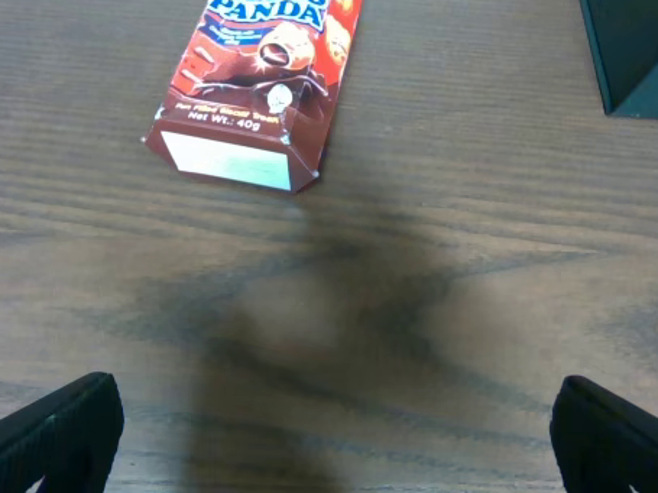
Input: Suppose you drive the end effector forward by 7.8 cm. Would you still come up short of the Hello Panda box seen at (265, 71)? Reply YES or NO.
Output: YES
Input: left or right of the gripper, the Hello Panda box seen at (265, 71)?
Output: Confirmed: left.
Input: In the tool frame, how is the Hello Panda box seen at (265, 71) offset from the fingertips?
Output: It's 2.8 cm left, 4.6 cm up and 13.7 cm forward in the gripper's frame.
